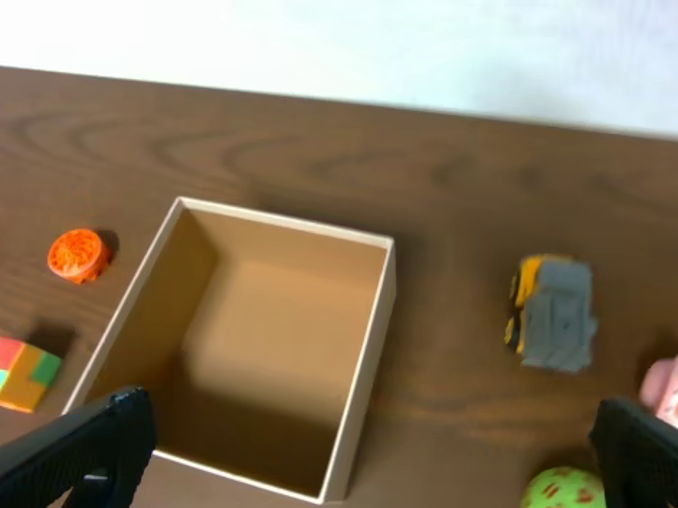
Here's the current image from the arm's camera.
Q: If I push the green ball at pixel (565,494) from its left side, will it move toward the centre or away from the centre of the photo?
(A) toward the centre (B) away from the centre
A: (B)
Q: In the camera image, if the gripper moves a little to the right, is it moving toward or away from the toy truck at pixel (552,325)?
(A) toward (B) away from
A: (A)
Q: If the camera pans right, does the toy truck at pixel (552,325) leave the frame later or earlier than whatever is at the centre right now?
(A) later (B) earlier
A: (A)
